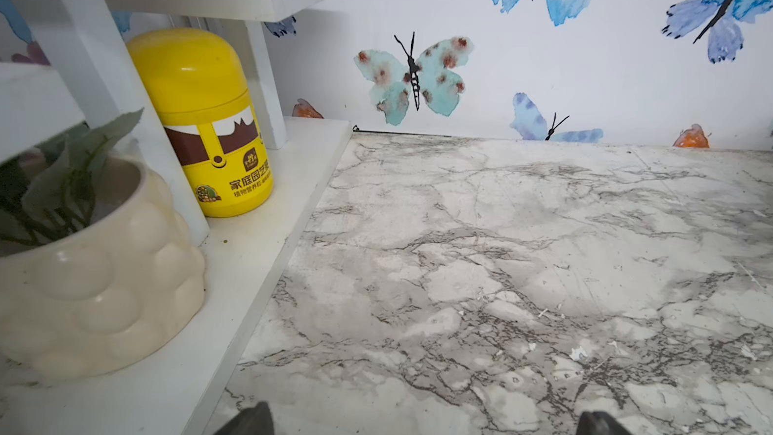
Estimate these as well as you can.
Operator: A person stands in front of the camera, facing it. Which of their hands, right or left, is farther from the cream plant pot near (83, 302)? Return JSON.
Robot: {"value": "left"}
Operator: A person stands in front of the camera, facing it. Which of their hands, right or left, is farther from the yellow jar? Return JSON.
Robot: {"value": "left"}
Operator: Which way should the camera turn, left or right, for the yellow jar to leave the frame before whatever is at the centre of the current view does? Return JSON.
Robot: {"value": "right"}
